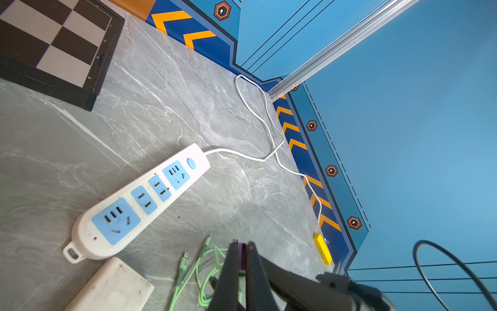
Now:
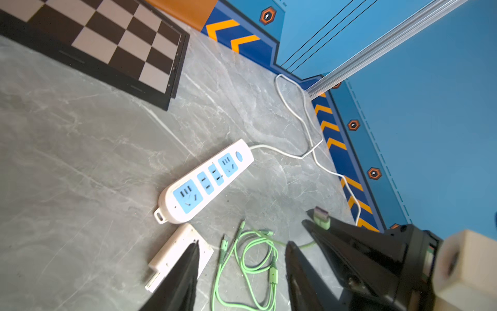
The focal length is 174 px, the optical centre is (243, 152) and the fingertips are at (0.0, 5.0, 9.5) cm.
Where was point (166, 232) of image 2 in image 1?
[83, 273]
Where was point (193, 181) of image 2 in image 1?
[126, 199]
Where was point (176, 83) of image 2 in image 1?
[101, 75]
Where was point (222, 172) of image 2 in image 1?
[169, 184]
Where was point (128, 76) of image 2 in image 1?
[17, 61]
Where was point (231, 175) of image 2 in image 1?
[180, 187]
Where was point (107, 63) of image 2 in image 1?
out of view
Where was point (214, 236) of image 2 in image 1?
[159, 263]
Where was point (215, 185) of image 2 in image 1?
[158, 201]
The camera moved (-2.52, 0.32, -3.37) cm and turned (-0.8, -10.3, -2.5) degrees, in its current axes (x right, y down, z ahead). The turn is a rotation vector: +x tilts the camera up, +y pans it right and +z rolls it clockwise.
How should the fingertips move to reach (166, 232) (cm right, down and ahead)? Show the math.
Same point in image 1: (83, 273)
Lens distortion: small
With the camera's turn undone = (83, 273) rotated by (0.8, 10.3, 2.5) degrees = (130, 249)
Disparity in x = 130 - 166 = -36 px
Pixels from centre = 130 - 243 = -113 px
Depth = (focal length × move right - pixels from centre × move ahead) / disparity = (174 × (-2.52) - (-113) × (-3.37)) / (-36) = (-438.48 - 380.81) / (-36) = -819.29 / (-36) = 22.8 cm
Right of the camera ≈ -10.1 cm
Down from the camera ≈ 9.7 cm
From the fingertips = (right, down, depth) - fingertips = (-10.1, 9.7, 22.8) - (0.0, 5.0, 9.5) = (-10.1, 4.7, 13.3) cm
Between the fingers? no
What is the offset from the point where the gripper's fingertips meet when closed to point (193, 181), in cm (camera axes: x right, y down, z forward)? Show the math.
Same point in image 1: (126, 199)
Lens distortion: small
With the camera's turn undone = (126, 199) rotated by (0.8, 10.3, 2.5) degrees = (166, 188)
Disparity in x = 166 - 193 = -27 px
Pixels from centre = 166 - 243 = -77 px
Depth = (focal length × move right - pixels from centre × move ahead) / disparity = (174 × (-2.52) - (-77) × (-3.37)) / (-27) = (-438.48 - 259.49) / (-27) = -697.97 / (-27) = 25.9 cm
Right of the camera ≈ -7.3 cm
Down from the camera ≈ 3.9 cm
From the fingertips = (right, down, depth) - fingertips = (-7.3, 3.9, 25.9) - (0.0, 5.0, 9.5) = (-7.3, -1.1, 16.4) cm
Between the fingers? no
